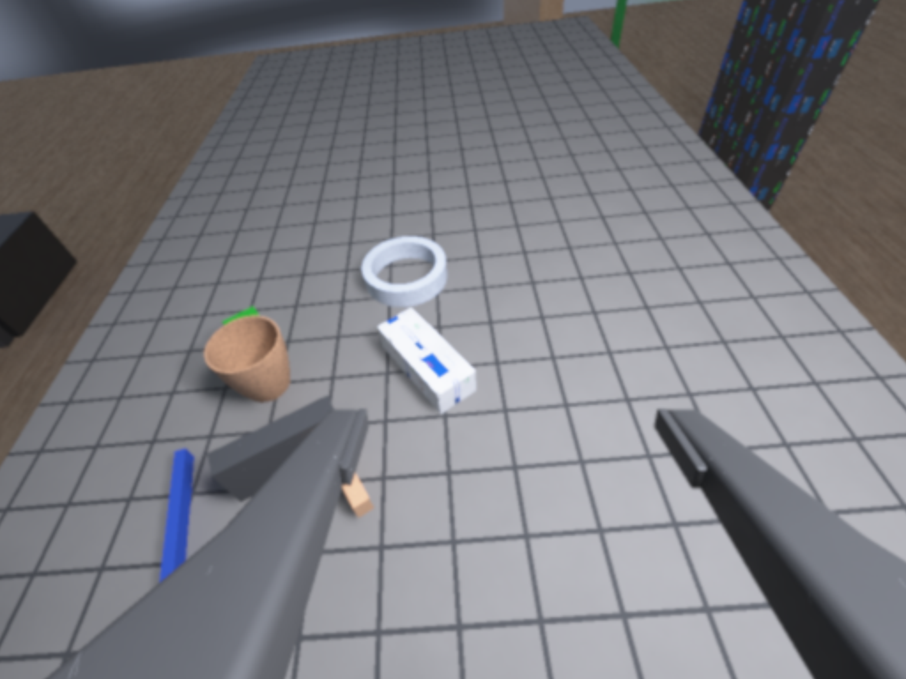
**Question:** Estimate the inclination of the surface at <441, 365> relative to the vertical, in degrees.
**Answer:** 90

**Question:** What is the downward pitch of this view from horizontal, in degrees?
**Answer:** 49

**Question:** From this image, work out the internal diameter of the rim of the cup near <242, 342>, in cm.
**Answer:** 6.3

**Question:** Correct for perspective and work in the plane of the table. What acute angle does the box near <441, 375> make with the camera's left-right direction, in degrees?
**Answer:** 53

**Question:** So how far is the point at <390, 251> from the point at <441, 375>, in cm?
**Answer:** 21.3

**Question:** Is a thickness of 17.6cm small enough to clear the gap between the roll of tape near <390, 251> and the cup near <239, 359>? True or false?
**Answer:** false

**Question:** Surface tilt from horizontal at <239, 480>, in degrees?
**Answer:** 90

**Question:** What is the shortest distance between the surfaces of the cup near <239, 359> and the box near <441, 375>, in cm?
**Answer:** 8.9

